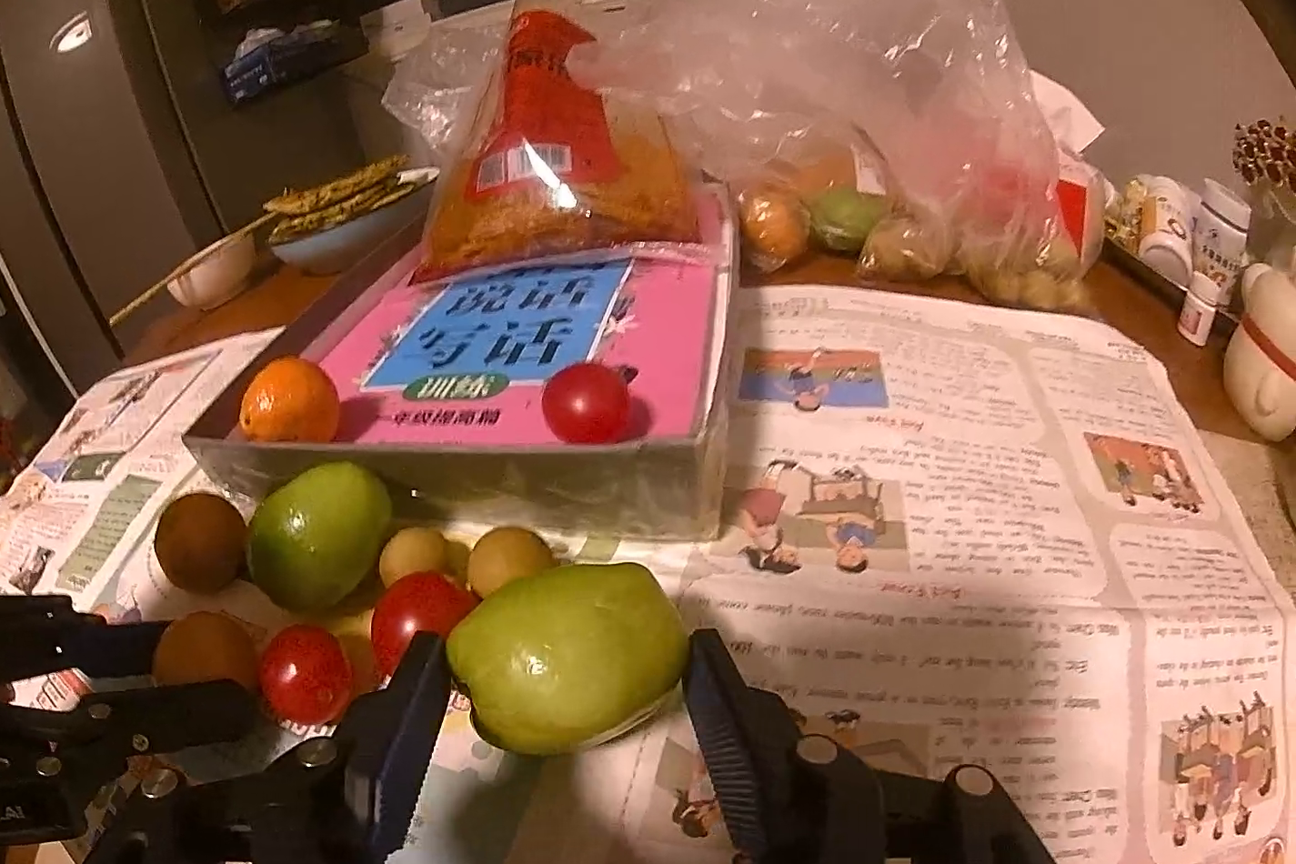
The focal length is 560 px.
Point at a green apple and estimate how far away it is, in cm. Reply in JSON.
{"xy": [572, 651], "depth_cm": 9.9}
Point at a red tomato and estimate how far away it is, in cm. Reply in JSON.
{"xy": [304, 672], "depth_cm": 13.3}
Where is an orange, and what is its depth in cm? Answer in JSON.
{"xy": [289, 401], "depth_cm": 19.7}
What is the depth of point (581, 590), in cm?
10.7
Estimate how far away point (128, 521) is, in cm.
24.2
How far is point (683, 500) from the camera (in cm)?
15.2
